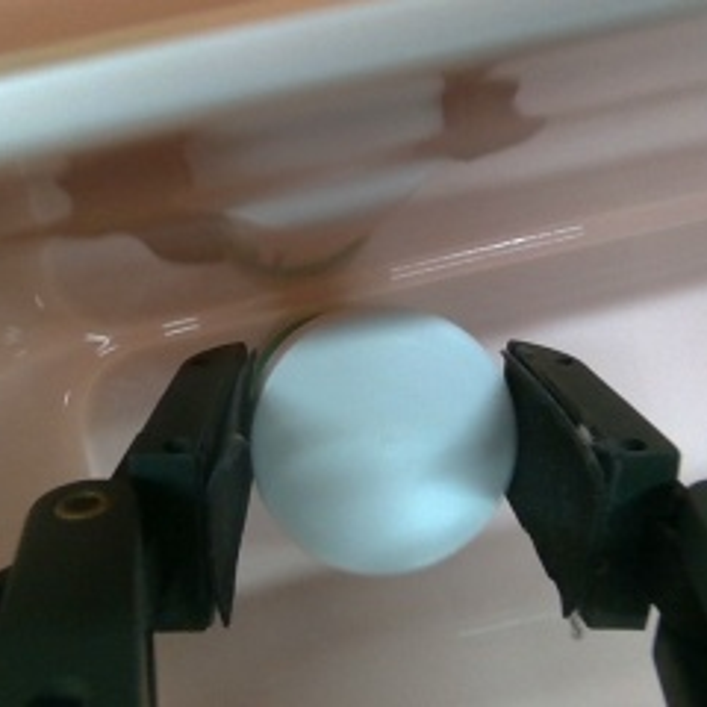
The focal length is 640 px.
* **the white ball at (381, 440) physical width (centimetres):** 3.8
